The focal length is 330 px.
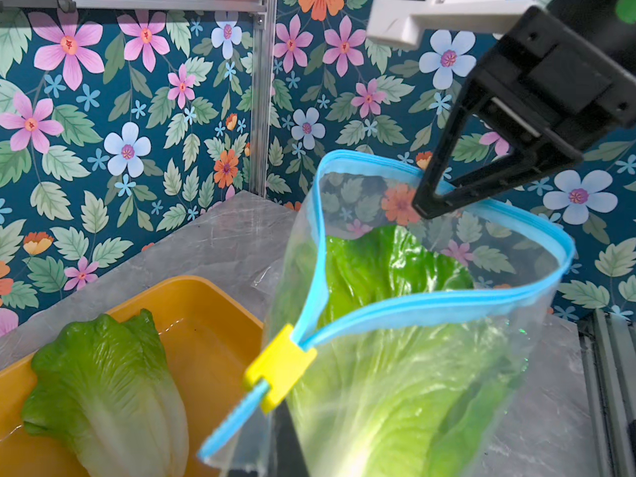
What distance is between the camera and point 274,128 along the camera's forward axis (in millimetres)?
781

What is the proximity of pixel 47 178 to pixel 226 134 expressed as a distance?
1.190 feet

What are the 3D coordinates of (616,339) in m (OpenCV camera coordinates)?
(0.461, 0.146, 0.595)

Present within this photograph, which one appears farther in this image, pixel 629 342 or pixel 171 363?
pixel 629 342

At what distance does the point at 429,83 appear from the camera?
0.595 meters

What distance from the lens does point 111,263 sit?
1.823 ft

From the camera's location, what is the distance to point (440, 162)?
0.679ft

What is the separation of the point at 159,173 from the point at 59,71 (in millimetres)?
222

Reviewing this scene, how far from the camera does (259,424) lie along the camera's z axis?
81mm

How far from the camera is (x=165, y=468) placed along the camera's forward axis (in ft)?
0.956

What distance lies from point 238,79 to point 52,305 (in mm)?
525

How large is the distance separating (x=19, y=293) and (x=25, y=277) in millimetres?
24

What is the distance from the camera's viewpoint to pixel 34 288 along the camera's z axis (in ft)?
1.477

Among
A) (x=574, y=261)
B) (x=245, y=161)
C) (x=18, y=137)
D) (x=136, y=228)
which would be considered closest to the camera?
(x=18, y=137)

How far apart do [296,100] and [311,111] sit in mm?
42

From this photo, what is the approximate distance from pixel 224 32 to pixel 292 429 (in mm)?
685

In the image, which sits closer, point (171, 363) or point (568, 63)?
point (568, 63)

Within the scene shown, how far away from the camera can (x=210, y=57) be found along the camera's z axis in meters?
0.593

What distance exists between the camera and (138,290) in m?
0.530

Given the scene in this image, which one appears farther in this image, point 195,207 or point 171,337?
point 195,207

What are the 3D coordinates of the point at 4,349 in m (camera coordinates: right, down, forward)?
(-0.422, 0.140, 0.401)

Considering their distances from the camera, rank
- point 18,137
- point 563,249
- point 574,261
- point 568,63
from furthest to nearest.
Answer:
point 574,261, point 18,137, point 563,249, point 568,63

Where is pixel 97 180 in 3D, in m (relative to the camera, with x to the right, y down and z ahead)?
(-0.351, -0.087, 0.484)
